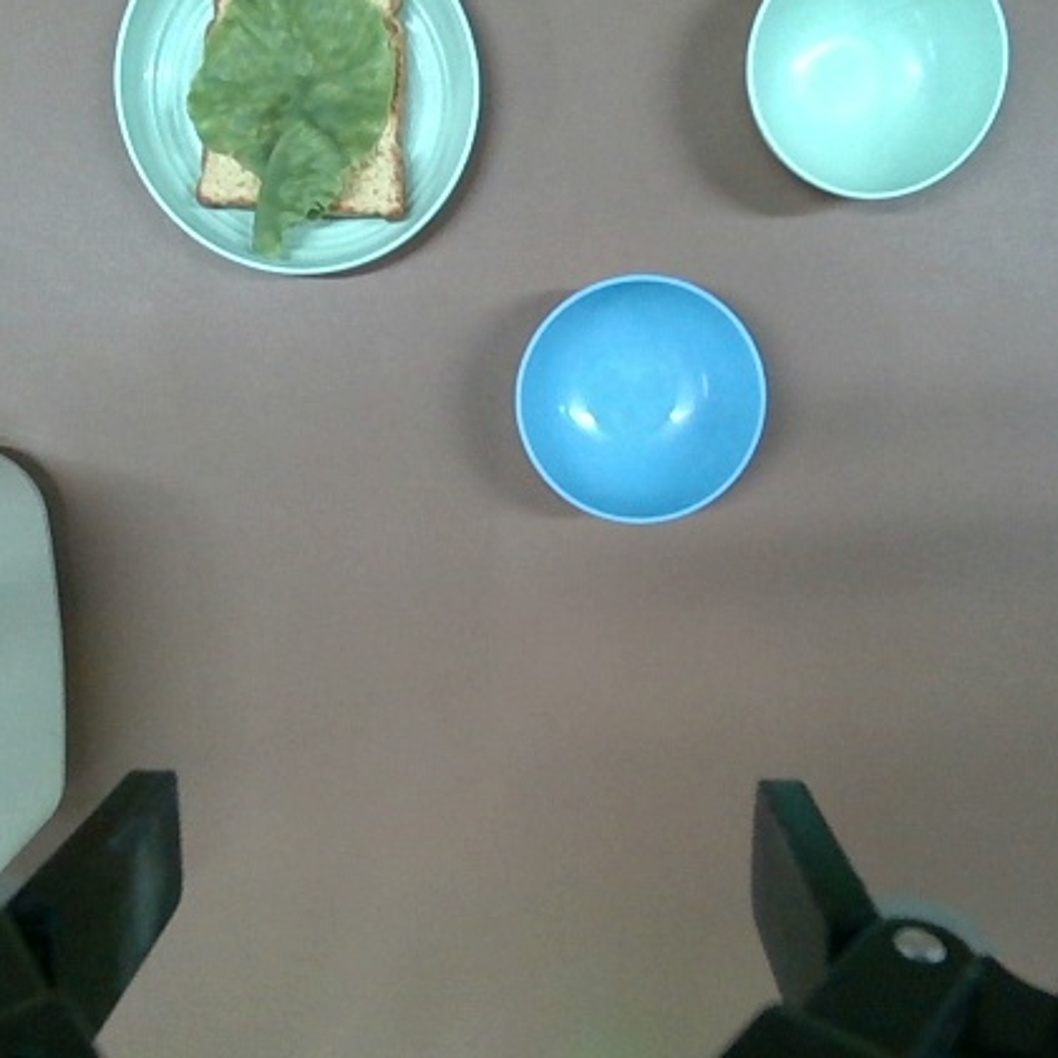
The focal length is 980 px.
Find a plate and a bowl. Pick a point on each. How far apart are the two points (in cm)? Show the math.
Plate: pixel (164, 18), depth ≈ 53.1 cm
Bowl: pixel (877, 51), depth ≈ 54.1 cm
Gap across the image ≈ 39.4 cm
Depth gap = 54.1 - 53.1 = 1.0 cm
Distance = sqrt(gap across the image^2 + depth gap^2) = sqrt(39.4^2 + 1.0^2) = 39.4 cm
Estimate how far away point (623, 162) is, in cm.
56.2
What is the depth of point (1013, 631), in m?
0.61
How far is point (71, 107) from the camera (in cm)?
55.4
